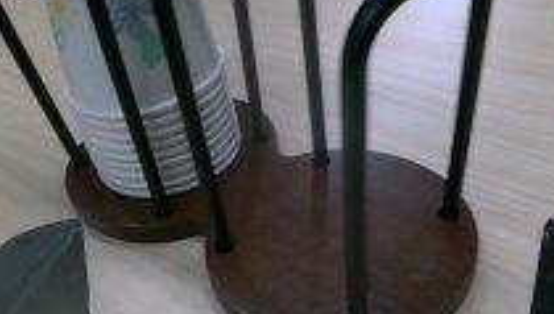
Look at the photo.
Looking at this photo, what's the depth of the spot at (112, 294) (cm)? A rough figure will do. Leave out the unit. 23
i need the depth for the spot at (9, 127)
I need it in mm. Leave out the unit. 350
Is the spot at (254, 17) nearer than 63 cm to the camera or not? yes
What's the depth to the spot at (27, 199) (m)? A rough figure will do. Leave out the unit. 0.29
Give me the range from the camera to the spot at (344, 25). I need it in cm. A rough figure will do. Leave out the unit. 40
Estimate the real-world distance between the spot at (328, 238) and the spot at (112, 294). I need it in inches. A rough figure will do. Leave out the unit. 4
